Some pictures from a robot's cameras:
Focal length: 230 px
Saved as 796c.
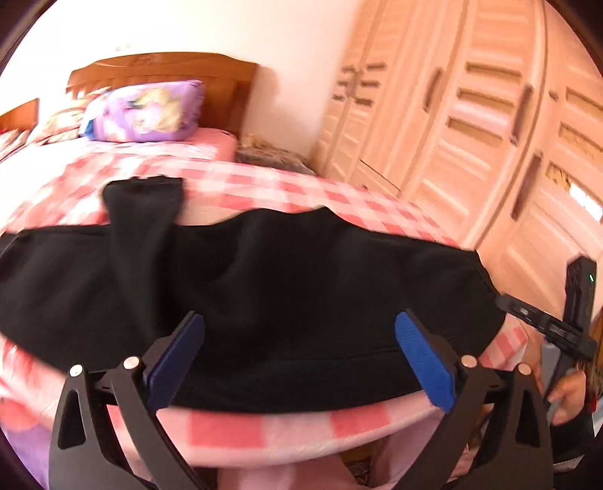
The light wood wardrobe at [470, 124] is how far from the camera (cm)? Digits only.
48.9

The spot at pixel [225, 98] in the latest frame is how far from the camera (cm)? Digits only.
131.6

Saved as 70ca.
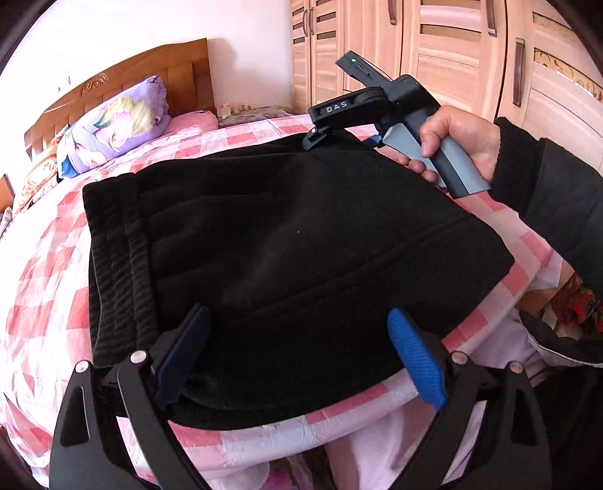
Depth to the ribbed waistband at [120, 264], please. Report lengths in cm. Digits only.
11.7

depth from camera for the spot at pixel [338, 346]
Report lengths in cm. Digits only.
11.0

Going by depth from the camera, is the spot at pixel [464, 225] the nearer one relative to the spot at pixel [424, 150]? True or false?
True

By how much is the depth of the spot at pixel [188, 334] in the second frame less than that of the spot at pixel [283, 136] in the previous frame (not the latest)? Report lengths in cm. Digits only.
163.8

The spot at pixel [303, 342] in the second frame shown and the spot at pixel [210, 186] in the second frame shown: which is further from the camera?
spot at pixel [210, 186] in the second frame shown

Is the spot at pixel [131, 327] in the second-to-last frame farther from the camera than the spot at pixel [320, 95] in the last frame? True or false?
False

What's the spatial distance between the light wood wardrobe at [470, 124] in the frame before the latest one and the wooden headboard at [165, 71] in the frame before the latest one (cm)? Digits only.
183.5

